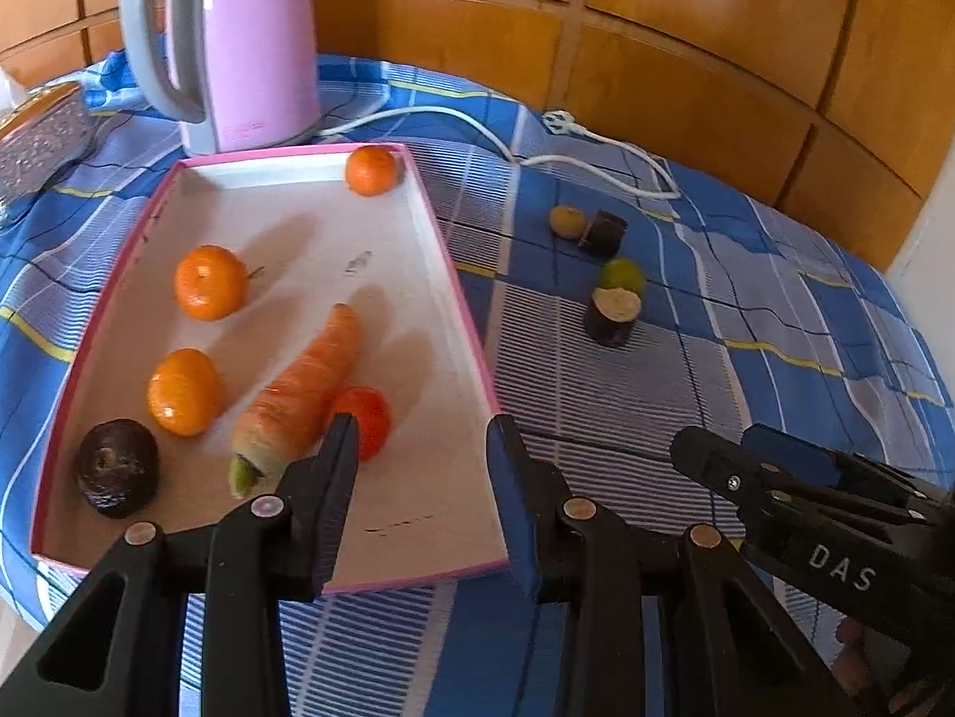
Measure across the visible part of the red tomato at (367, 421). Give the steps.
True span ≈ 2.7 cm
Edge pixels: (345, 388), (383, 445)
Apparent span = √((383 − 345)² + (445 − 388)²) = 69 px
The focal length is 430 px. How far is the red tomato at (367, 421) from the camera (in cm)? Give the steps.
Distance = focal length × true span / apparent span = 430 × 2.7 / 69 = 16.8 cm
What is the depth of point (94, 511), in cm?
12.8
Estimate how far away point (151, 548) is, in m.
0.061
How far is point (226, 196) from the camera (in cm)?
30.1
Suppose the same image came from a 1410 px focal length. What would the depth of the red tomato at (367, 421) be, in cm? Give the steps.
Distance = focal length × true span / apparent span = 1410 × 2.7 / 69 = 55.2 cm
